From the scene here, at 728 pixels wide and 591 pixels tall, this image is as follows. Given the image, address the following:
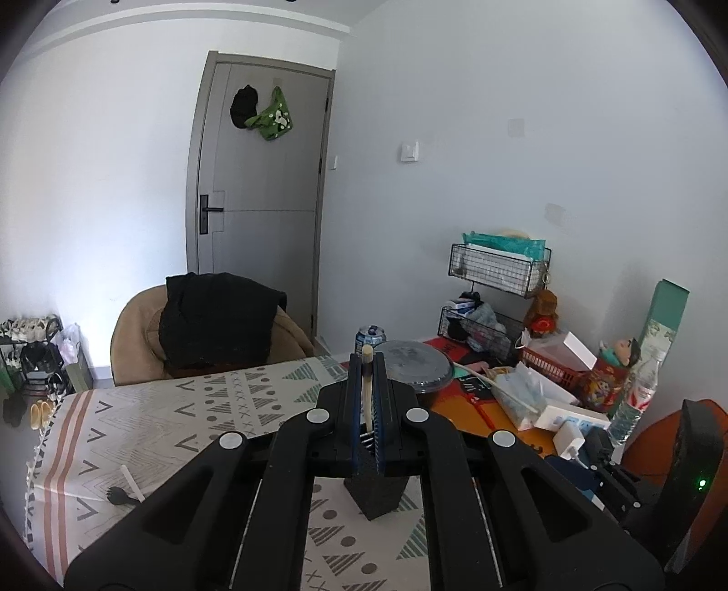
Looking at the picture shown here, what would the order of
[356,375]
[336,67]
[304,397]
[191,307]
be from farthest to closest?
[336,67], [191,307], [304,397], [356,375]

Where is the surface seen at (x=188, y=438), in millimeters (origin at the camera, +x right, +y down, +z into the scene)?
(-283, 237, 341)

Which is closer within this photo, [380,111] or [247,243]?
[380,111]

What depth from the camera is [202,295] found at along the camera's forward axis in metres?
0.581

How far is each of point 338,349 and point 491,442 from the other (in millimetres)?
1792

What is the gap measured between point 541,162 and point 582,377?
58.9cm

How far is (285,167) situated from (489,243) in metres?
1.381

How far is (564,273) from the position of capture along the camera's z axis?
621 millimetres

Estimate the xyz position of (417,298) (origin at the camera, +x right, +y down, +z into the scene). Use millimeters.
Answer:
(222, 28, 1145)

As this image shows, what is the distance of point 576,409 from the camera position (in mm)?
389

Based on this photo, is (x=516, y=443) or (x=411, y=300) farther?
(x=411, y=300)

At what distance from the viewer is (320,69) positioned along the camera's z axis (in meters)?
1.440

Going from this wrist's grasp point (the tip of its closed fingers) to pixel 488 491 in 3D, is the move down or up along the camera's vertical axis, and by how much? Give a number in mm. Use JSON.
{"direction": "down", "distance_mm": 17}

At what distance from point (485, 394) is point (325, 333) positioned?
1494 millimetres

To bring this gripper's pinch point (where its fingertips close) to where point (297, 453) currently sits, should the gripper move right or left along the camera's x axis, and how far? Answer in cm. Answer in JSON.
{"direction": "left", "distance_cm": 1.7}

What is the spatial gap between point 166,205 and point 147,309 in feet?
3.621

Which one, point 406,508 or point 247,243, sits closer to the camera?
point 406,508

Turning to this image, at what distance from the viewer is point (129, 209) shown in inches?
44.18

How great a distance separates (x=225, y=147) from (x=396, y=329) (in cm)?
139.6

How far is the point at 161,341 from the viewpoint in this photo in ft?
1.653

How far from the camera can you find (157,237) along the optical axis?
4.191 ft

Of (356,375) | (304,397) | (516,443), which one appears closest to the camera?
(516,443)

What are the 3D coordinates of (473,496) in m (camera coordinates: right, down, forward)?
(0.023, 0.044, 0.044)

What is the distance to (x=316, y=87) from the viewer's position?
1.485m

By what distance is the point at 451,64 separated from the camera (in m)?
0.794

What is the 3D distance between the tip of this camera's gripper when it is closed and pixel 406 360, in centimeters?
37.6

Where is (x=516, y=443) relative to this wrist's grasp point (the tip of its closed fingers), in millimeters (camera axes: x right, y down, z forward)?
(41, 6, -72)
